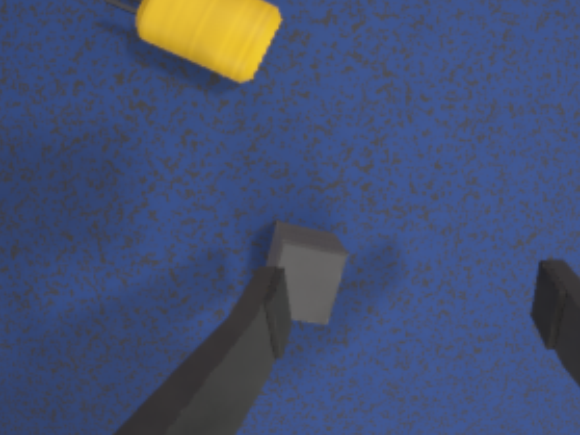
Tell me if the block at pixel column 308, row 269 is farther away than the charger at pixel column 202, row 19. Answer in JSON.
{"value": true}
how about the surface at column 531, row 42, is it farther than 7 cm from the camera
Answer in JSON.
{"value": true}
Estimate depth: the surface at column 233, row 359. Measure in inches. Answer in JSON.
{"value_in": 3.8}
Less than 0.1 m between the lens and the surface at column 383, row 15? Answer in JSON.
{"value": false}
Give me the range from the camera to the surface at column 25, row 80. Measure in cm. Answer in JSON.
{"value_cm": 15.4}
